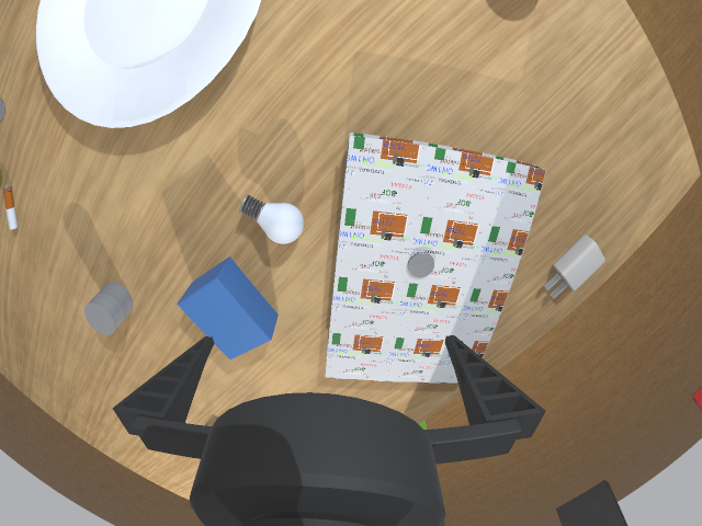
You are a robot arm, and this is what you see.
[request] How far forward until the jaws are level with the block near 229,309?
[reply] about 7.7 centimeters
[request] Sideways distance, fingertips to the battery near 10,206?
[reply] 32.1 centimeters left
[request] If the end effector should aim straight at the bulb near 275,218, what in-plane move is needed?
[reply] 3.6 centimeters left / 3.0 centimeters up
